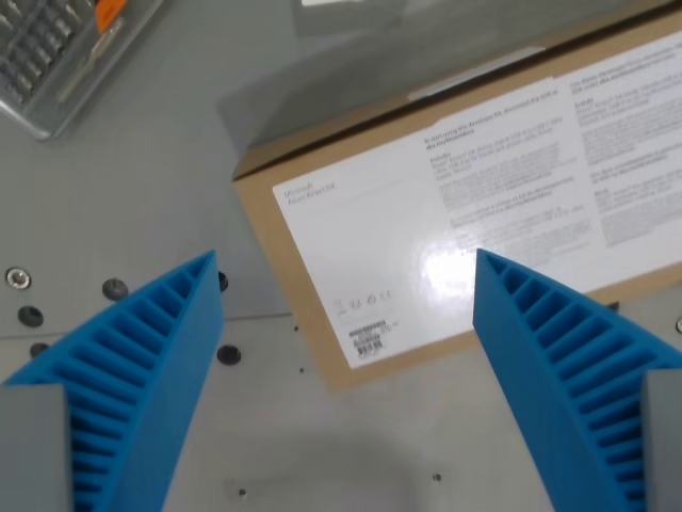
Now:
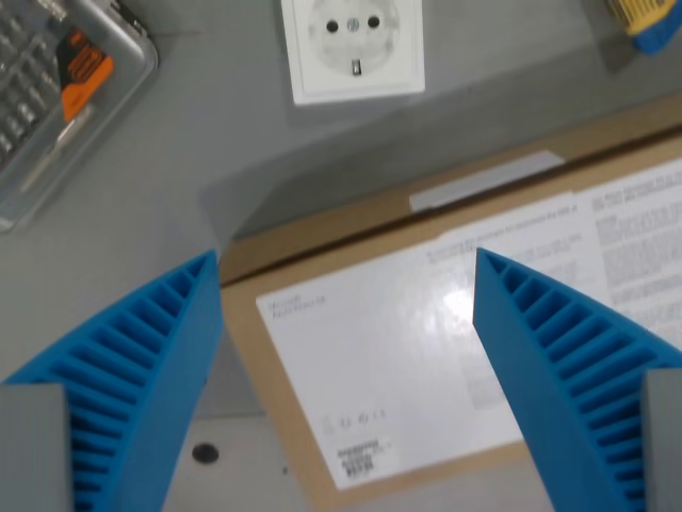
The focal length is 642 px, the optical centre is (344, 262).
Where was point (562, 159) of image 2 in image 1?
[542, 48]
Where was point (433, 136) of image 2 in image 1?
[428, 41]
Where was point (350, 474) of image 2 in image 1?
[361, 353]
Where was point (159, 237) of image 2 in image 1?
[182, 147]
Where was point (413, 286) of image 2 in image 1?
[413, 171]
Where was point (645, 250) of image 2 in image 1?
[620, 130]
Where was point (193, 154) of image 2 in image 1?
[211, 66]
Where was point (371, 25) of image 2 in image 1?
out of view
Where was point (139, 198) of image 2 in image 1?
[163, 110]
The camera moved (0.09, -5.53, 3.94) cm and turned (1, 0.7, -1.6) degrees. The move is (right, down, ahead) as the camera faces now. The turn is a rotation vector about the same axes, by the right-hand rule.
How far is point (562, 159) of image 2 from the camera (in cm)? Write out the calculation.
Match in image 1: (542, 48)
Lens distortion: small
With the camera's turn undone = (542, 48) rotated by (-1, -0.7, 1.6) degrees = (538, 67)
Disparity in y = 67 - 159 = -92 px
Pixels from centre = 67 - 262 = -195 px
Depth = (focal length · move down - pixels from centre · move ahead) / disparity = (642 · (-5.53) - (-195) · 3.94) / (-92) = (-3550.26 - (-768.3)) / (-92) = -2781.96 / (-92) = 30.2 cm
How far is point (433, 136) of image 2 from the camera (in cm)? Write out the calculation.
Match in image 1: (428, 41)
Lens distortion: small
With the camera's turn undone = (428, 41) rotated by (-1, -0.7, 1.6) degrees = (426, 56)
Disparity in y = 56 - 136 = -80 px
Pixels from centre = 56 - 262 = -206 px
Depth = (focal length · move down - pixels from centre · move ahead) / disparity = (642 · (-5.53) - (-206) · 3.94) / (-80) = (-3550.26 - (-811.64)) / (-80) = -2738.62 / (-80) = 34.2 cm
